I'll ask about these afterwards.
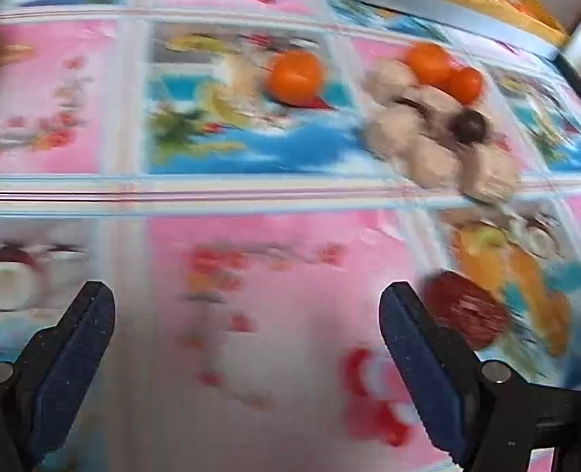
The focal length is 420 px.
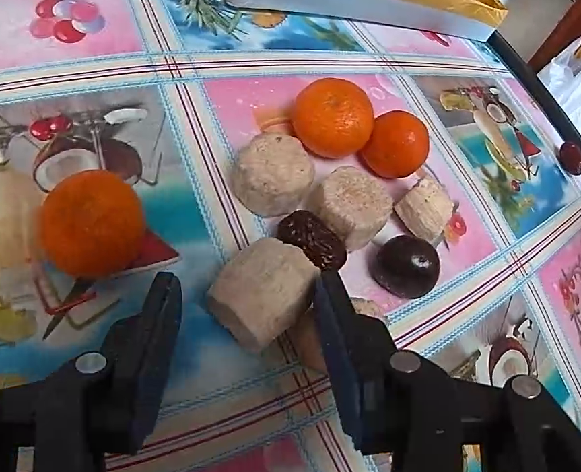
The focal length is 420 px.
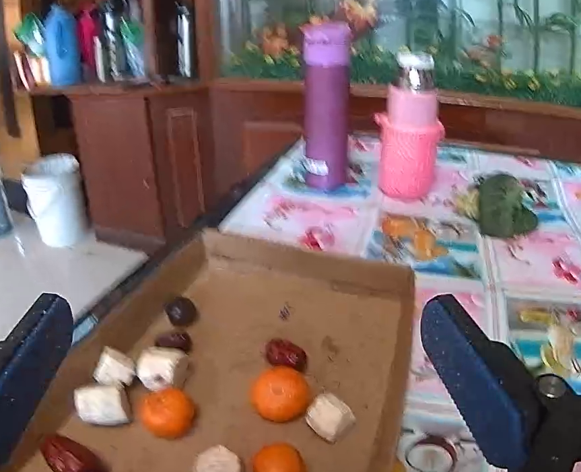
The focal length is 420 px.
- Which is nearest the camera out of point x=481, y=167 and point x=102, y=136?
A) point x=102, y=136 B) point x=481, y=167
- B
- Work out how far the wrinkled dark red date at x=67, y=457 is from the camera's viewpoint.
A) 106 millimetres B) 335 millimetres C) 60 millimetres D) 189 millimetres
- D
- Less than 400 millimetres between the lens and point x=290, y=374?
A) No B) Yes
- B
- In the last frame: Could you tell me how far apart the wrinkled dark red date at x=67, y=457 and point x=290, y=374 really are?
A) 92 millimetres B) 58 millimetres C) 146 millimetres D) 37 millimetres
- C
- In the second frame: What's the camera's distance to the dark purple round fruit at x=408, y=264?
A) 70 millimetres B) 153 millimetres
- B
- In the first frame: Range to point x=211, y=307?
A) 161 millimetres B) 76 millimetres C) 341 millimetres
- A
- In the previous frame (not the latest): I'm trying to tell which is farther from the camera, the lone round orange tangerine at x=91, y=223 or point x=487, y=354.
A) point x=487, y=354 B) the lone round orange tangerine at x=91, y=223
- A
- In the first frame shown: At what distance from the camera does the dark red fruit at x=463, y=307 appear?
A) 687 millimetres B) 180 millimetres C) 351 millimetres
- B
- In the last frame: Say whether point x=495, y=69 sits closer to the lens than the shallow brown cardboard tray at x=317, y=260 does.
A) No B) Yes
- A
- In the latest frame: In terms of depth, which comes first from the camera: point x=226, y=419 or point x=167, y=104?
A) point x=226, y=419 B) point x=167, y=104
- A
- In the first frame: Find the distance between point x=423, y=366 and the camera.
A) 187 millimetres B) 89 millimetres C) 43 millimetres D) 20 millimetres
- B
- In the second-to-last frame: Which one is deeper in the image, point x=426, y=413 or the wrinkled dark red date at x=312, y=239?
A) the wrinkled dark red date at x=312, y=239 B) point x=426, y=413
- A
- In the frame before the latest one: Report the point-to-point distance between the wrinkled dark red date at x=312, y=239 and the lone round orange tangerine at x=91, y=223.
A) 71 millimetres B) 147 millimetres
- A
